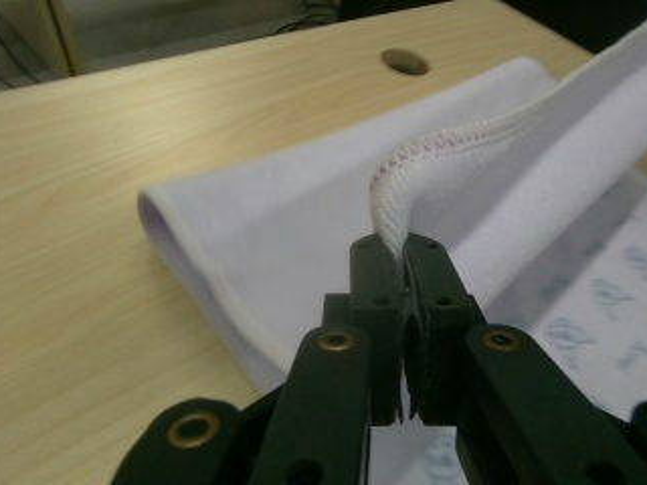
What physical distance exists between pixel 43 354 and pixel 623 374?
303 millimetres

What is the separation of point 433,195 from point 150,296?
0.519ft

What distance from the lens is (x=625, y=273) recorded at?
29.2 centimetres

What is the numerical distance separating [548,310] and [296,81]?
26.5 centimetres

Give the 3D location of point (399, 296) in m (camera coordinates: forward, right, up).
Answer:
(0.085, 0.015, -0.010)

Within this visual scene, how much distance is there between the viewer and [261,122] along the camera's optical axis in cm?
33.2

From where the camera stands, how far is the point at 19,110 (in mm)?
302

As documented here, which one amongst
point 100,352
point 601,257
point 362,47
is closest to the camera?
point 100,352

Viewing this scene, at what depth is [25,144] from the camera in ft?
0.93

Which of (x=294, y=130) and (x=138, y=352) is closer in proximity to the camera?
(x=138, y=352)

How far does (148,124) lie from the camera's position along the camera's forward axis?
31.2cm

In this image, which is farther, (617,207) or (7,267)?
(617,207)

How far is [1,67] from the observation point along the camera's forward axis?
4.353ft

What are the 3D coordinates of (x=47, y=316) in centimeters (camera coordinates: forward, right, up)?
(21.8, -13.2, -3.5)

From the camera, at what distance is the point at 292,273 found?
0.25 meters

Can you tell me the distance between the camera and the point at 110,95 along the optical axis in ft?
1.07

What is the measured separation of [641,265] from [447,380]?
30.6 centimetres

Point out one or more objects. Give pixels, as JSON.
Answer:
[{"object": "stitched hem", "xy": [449, 142]}]
